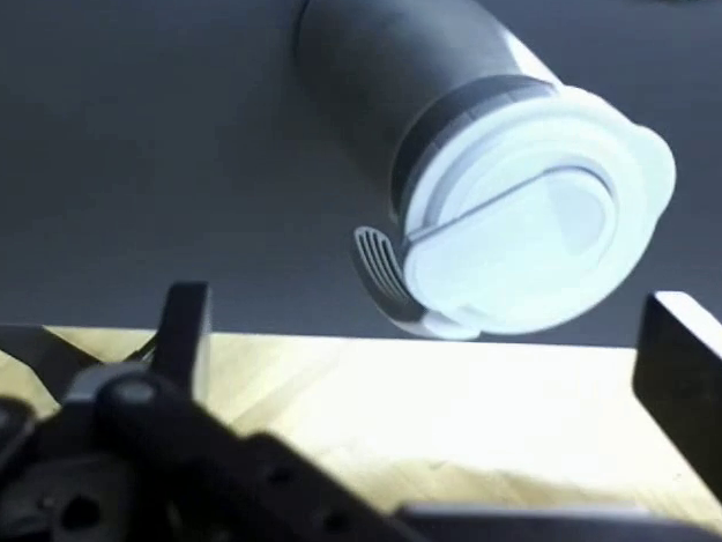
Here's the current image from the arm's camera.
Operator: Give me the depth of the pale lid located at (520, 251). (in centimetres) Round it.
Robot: Roughly 28 cm
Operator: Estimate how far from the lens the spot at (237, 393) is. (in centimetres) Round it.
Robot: Roughly 153 cm
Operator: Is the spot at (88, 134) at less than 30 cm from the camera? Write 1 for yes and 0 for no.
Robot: 0
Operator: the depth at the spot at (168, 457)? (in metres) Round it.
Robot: Roughly 0.10 m
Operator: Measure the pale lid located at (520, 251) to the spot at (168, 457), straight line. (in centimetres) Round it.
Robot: Roughly 20 cm
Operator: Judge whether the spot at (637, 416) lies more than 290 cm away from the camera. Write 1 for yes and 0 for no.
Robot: 0
